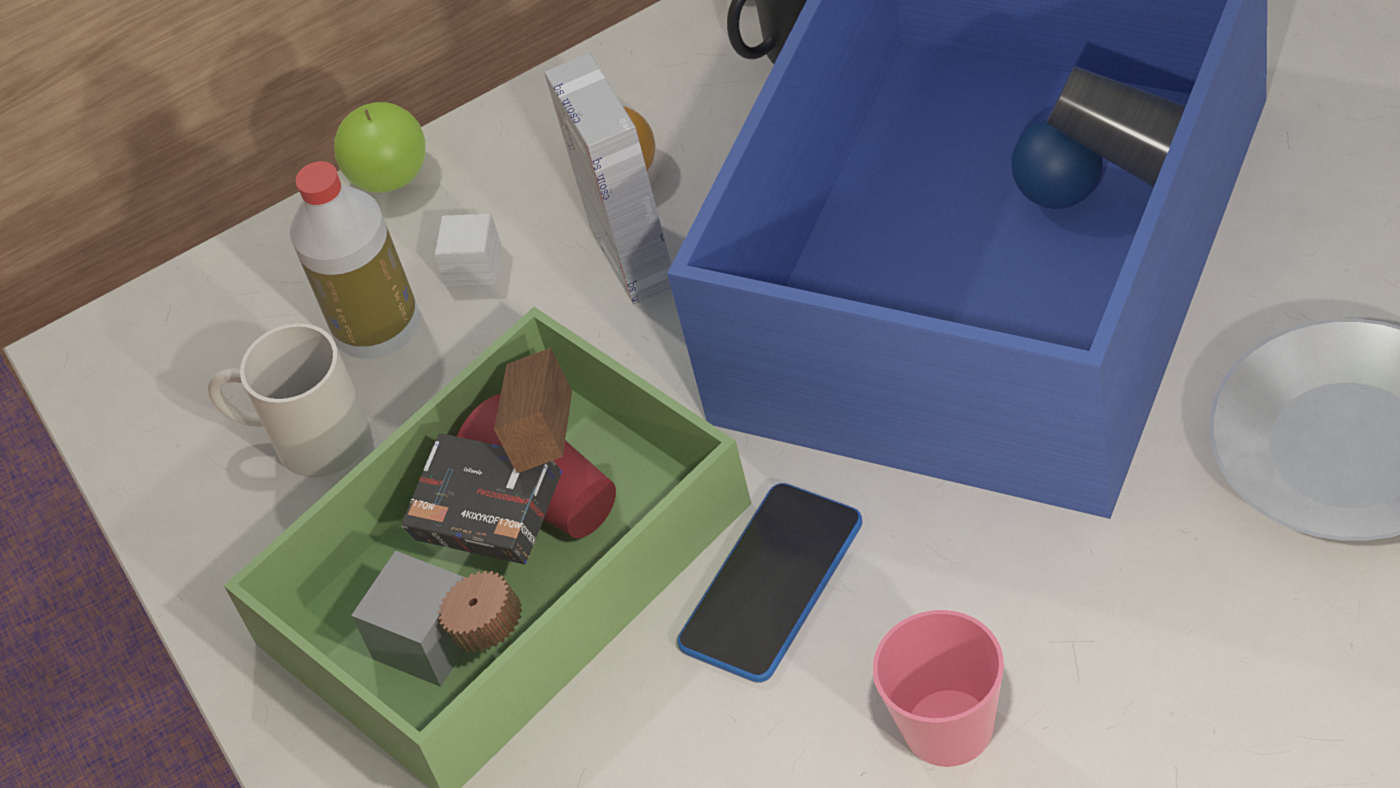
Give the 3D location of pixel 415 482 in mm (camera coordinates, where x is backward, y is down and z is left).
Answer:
(-1888, 63, 203)

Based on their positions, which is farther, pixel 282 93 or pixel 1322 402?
pixel 282 93

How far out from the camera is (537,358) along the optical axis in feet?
6.087

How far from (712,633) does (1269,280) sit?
483mm

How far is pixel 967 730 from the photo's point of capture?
1.659 metres

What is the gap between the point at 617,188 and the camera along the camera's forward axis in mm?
1891

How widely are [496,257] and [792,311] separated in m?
0.353

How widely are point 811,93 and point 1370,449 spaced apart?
1.551ft

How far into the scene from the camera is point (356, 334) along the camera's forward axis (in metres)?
1.973

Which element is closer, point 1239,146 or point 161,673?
point 1239,146

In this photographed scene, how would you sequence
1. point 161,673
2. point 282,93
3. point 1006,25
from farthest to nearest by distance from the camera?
point 161,673 > point 282,93 > point 1006,25

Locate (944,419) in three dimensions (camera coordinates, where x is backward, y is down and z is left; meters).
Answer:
(-1.784, 0.017, -0.165)

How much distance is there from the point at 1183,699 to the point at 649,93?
0.695 meters

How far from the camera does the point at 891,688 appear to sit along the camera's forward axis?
169.6 cm

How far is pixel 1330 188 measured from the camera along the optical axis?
76.63 inches

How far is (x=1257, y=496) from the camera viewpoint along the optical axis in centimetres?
177.0

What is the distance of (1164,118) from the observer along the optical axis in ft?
6.183

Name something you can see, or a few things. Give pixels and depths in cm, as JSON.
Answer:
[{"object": "box", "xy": [480, 500], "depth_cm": 180.0}, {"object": "block", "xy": [533, 410], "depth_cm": 178.0}]
